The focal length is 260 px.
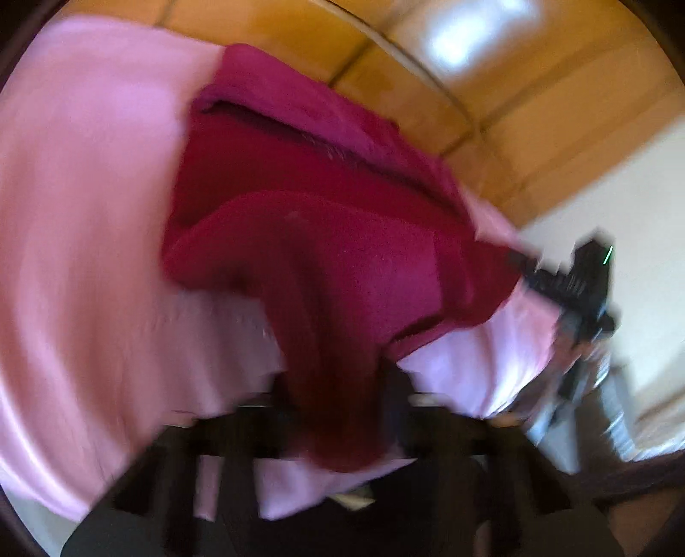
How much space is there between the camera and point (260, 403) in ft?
0.245

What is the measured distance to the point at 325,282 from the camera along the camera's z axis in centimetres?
9.0

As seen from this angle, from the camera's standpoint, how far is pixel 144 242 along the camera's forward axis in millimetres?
107

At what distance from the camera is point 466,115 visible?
0.502 m

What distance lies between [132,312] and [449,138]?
0.735 metres

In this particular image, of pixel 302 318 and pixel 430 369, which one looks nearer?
pixel 302 318

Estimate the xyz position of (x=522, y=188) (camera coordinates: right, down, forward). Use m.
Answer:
(0.689, -0.374, 0.784)

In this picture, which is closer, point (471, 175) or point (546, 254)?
point (471, 175)

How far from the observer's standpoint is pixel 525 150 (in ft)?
1.993

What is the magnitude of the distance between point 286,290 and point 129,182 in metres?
0.126

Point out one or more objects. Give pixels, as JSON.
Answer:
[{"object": "pink sheet", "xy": [86, 214]}, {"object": "dark red garment", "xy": [325, 240]}]

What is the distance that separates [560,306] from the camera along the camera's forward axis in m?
0.235

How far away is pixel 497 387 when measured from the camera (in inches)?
11.23

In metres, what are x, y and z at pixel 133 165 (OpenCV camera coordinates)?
(-0.131, -0.076, 0.113)

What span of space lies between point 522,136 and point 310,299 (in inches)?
33.68

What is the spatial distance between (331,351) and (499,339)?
34.8 cm

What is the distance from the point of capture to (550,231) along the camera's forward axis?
95.6 centimetres

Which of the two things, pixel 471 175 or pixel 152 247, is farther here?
pixel 471 175
